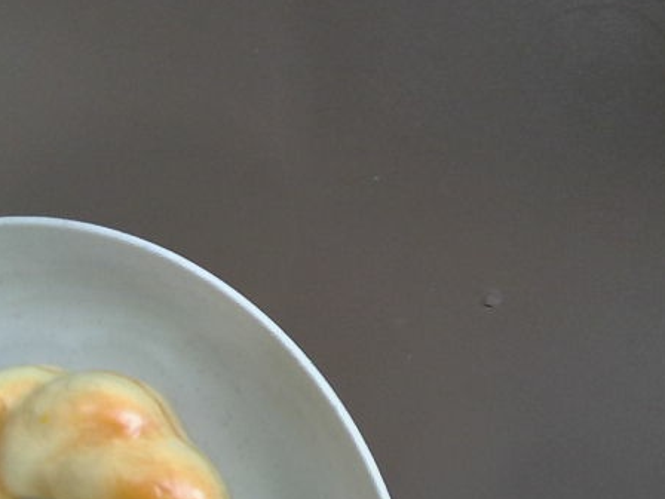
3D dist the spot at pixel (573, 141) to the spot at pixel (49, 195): 0.210 metres
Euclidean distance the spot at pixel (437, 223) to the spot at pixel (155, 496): 0.133 metres
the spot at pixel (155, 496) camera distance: 0.167 metres
